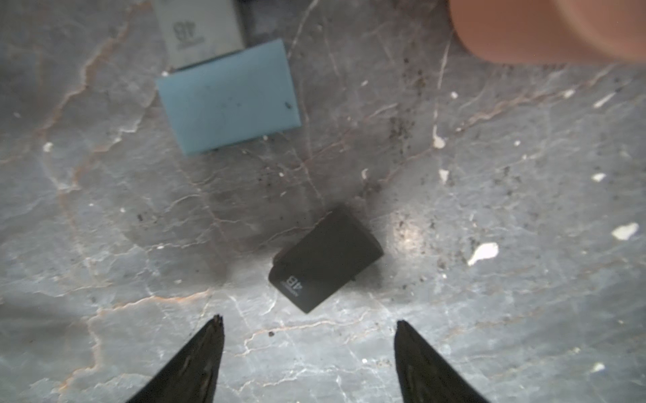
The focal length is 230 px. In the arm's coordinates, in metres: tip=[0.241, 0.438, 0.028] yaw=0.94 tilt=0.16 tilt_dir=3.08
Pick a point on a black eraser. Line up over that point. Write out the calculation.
Black eraser: at (325, 265)
Spot straight below the gripper: (315, 312)
Gap right in the picture ≈ 0.004 m
Gap up in the picture ≈ 0.023 m
Picture right, in the arm's axes = (cos(yaw), sin(yaw)) = (cos(0.94), sin(0.94)) = (0.590, 0.808)
Picture up, in the arm's axes = (-sin(yaw), cos(yaw)) = (-0.808, 0.590)
Move = gap right * picture right + gap up * picture up = 0.004 * (0.590, 0.808) + 0.023 * (-0.808, 0.590) = (-0.016, 0.017) m
Target = tip + move = (0.241, 0.438) + (-0.016, 0.017) = (0.225, 0.455) m
Length of the move = sqrt((-0.016)^2 + 0.017^2) = 0.023 m
Lined up to begin with (within 0.02 m)? 0.023 >= 0.02, so no
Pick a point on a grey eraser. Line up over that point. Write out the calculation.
Grey eraser: at (199, 28)
Spot straight below the gripper: (315, 312)
Gap right in the picture ≈ -0.038 m
Gap up in the picture ≈ 0.103 m
Picture right, in the arm's axes = (cos(yaw), sin(yaw)) = (cos(0.94), sin(0.94)) = (0.590, 0.808)
Picture up, in the arm's axes = (-sin(yaw), cos(yaw)) = (-0.808, 0.590)
Move = gap right * picture right + gap up * picture up = -0.038 * (0.590, 0.808) + 0.103 * (-0.808, 0.590) = (-0.106, 0.030) m
Target = tip + move = (0.241, 0.438) + (-0.106, 0.030) = (0.135, 0.468) m
Length of the move = sqrt((-0.106)^2 + 0.030^2) = 0.110 m
Lined up to begin with (within 0.02 m)? 0.110 >= 0.02, so no
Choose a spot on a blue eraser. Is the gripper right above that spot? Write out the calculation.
Blue eraser: at (229, 97)
Spot straight below the gripper: (315, 312)
Gap right in the picture ≈ -0.031 m
Gap up in the picture ≈ 0.084 m
Picture right, in the arm's axes = (cos(yaw), sin(yaw)) = (cos(0.94), sin(0.94)) = (0.590, 0.808)
Picture up, in the arm's axes = (-sin(yaw), cos(yaw)) = (-0.808, 0.590)
Move = gap right * picture right + gap up * picture up = -0.031 * (0.590, 0.808) + 0.084 * (-0.808, 0.590) = (-0.086, 0.025) m
Target = tip + move = (0.241, 0.438) + (-0.086, 0.025) = (0.155, 0.463) m
Length of the move = sqrt((-0.086)^2 + 0.025^2) = 0.090 m
Lined up (within 0.02 m)? 0.090 >= 0.02, so no
